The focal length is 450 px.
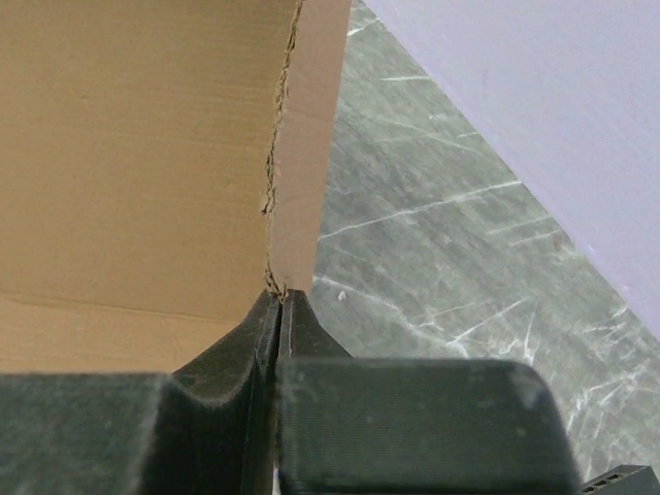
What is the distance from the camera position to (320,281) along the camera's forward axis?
1.154ft

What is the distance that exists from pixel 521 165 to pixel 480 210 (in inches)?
3.31

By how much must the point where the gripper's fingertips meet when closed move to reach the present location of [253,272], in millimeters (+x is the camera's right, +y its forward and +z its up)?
(-26, 84, 5)

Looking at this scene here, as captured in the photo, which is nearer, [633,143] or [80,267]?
[80,267]

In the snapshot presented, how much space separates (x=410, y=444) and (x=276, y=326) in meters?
0.079

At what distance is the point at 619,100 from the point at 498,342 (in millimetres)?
231

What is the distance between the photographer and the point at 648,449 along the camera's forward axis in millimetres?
401

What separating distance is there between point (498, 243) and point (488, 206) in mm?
40

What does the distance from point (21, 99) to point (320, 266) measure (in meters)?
0.224

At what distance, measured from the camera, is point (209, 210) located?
0.761 ft

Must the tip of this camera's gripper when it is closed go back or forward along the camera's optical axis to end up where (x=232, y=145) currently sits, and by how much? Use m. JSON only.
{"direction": "forward", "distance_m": 0.080}

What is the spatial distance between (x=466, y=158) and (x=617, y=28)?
0.519ft

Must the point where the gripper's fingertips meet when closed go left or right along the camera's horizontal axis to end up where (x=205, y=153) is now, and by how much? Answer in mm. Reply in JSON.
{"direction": "left", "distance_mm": 50}

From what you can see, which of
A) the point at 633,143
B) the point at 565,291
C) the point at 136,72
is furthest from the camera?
the point at 565,291

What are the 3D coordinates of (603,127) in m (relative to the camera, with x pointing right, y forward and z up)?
(0.244, 0.411, 0.107)

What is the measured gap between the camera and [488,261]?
1.383 feet

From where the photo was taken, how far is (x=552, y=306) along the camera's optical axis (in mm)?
428

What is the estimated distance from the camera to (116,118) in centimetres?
22.7

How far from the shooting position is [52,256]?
0.233m

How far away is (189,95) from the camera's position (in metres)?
0.226

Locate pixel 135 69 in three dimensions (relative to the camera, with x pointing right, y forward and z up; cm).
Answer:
(-10.1, 22.4, 9.2)

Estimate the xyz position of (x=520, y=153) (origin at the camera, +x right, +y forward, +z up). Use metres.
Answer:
(0.198, 0.478, 0.099)

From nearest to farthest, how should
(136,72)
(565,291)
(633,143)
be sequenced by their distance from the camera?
(136,72) → (633,143) → (565,291)

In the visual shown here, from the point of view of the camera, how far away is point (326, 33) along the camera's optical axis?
0.431 feet

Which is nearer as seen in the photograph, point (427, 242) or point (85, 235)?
point (85, 235)

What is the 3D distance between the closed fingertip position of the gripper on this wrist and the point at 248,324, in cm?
4.2

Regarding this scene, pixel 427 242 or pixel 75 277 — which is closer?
pixel 75 277
